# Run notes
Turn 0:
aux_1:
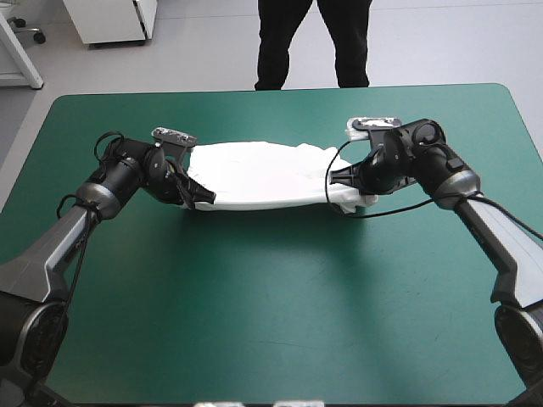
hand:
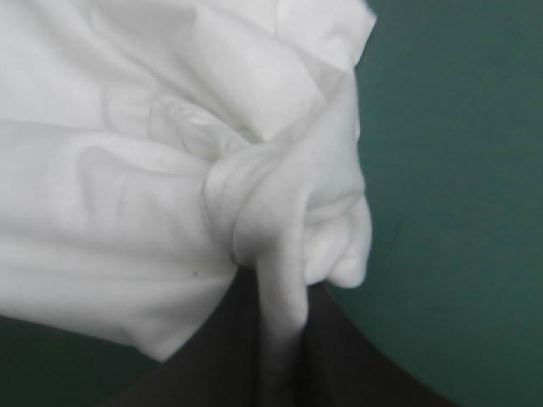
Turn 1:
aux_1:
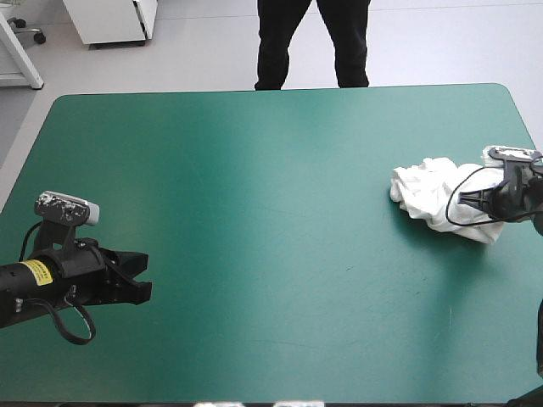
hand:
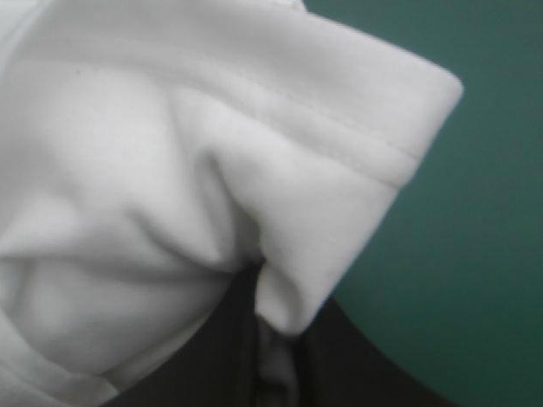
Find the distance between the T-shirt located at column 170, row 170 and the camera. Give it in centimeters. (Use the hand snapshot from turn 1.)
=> 10.1 cm
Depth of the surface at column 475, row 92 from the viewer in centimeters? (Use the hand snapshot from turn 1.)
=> 18.1 cm
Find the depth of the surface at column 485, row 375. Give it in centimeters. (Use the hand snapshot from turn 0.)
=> 23.4 cm
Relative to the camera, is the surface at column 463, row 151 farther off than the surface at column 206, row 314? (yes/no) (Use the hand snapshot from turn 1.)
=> yes
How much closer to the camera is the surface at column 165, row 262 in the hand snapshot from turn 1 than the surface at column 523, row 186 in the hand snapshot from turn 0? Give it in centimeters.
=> 12.1 cm
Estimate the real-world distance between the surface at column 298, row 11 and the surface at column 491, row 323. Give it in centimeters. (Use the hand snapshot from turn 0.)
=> 19.5 cm
